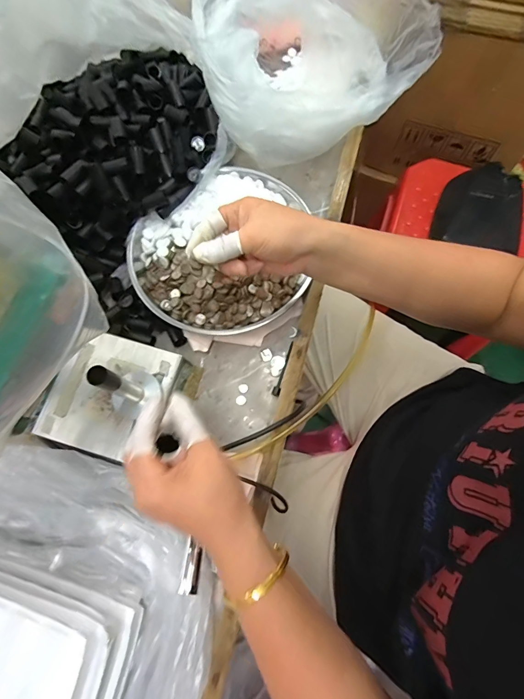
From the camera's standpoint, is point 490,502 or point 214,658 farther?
point 214,658

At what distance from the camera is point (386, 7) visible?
0.434 meters

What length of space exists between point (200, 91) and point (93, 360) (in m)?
0.368

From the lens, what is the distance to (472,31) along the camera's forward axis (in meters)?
0.569

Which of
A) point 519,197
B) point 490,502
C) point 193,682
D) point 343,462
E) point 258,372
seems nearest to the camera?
point 490,502

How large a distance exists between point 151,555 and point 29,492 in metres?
0.131

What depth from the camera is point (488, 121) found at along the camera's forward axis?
2.298 feet

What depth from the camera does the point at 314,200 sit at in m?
0.502

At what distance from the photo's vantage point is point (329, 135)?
1.496ft

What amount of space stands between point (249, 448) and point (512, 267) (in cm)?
30.8

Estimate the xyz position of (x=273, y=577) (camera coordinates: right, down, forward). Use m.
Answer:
(0.008, 0.168, 0.260)

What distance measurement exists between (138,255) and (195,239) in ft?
0.568

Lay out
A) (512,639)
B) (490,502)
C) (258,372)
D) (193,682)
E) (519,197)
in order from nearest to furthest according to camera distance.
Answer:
1. (512,639)
2. (490,502)
3. (193,682)
4. (258,372)
5. (519,197)

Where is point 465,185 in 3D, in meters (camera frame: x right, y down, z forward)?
(0.374, -0.300, 0.650)

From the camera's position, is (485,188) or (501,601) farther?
(485,188)

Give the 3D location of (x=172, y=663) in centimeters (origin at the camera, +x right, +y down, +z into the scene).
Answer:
(-8.0, 27.9, 31.5)

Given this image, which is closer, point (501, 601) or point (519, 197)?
point (501, 601)

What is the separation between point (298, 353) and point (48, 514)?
0.298 metres

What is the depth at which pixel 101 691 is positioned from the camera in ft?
0.960

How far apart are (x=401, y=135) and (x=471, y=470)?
793 mm

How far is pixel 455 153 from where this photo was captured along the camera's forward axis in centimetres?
77.7

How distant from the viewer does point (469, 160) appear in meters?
0.781

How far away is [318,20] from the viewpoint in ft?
1.467
